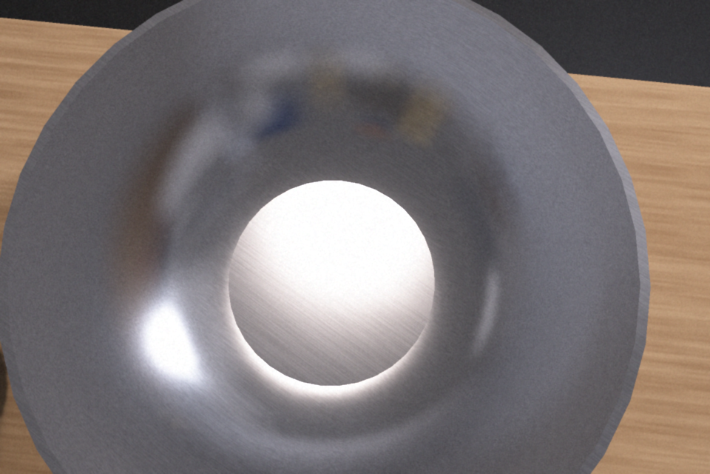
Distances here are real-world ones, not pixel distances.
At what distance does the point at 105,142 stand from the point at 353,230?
0.094 m

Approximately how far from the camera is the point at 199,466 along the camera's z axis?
193mm

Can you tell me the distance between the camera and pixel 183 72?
20.6 cm

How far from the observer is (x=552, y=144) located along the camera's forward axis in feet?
0.651

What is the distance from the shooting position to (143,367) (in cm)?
20.4

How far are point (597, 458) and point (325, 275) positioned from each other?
11.2 cm

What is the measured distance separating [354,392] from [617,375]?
92mm

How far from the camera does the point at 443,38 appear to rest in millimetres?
203

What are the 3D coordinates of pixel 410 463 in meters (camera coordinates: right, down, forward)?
(0.018, 0.076, 0.200)

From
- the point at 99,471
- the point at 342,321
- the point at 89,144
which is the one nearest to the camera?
the point at 99,471

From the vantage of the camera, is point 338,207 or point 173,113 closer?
point 173,113

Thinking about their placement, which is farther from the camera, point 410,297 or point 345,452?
point 410,297

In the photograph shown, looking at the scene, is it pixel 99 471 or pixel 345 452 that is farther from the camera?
pixel 345 452

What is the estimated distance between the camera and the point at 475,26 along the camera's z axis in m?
0.193

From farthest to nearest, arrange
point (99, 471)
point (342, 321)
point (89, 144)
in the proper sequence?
point (342, 321), point (89, 144), point (99, 471)

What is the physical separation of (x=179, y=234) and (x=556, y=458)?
0.150 meters

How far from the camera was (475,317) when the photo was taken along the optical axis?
0.221m

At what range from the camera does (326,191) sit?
0.236 metres

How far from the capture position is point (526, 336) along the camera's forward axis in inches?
8.09

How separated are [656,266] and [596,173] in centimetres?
7.1

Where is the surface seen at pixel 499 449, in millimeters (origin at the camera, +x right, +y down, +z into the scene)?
(46, 67, 189)

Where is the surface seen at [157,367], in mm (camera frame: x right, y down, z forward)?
(-69, 45, 208)

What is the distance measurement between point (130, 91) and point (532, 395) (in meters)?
0.166
